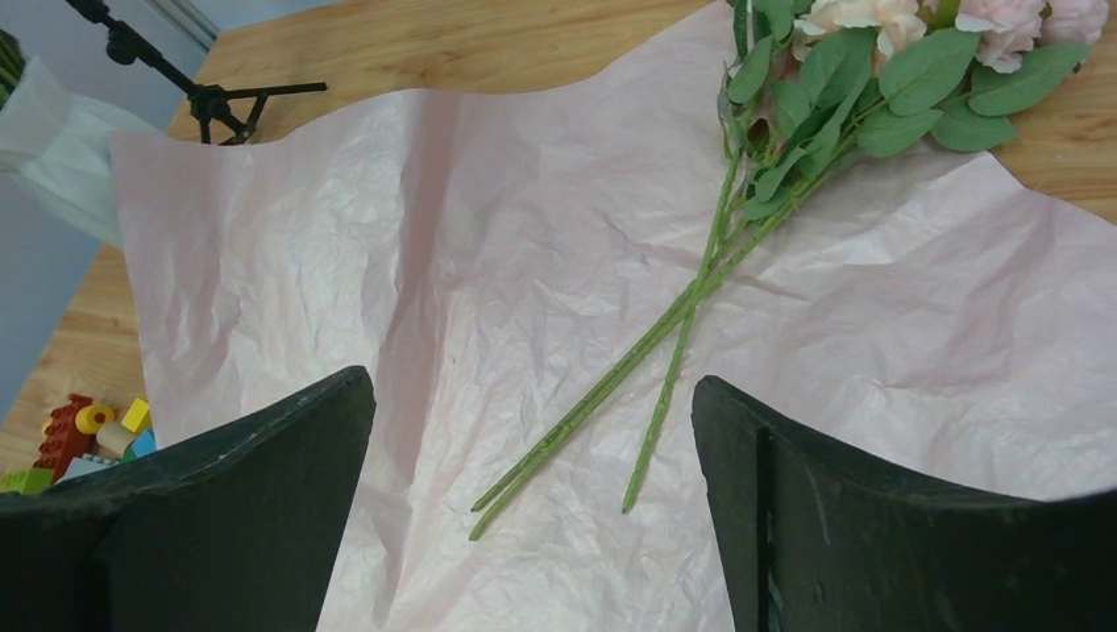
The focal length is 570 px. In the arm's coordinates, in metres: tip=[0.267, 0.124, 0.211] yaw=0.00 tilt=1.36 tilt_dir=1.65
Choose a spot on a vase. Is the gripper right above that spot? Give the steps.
Vase: pixel (59, 125)
Where the gripper would land: (676, 495)
Error right in the image: about -0.275 m
Error up in the image: about 0.179 m
Image right, in the arm's axes = (cos(yaw), sin(yaw)) = (cos(0.00), sin(0.00)) = (1.000, 0.000)
Image up, in the arm's axes = (-sin(yaw), cos(yaw)) = (0.000, 1.000)
Move = error right * image right + error up * image up = -0.275 * (1.000, 0.000) + 0.179 * (0.000, 1.000) = (-0.275, 0.179) m
New position = tip + move = (0.267, 0.124) + (-0.275, 0.179) = (-0.008, 0.303) m
Distance to move = sqrt((-0.275)^2 + 0.179^2) = 0.328 m
Lined up (within 0.02 m)? 0.328 >= 0.02, so no
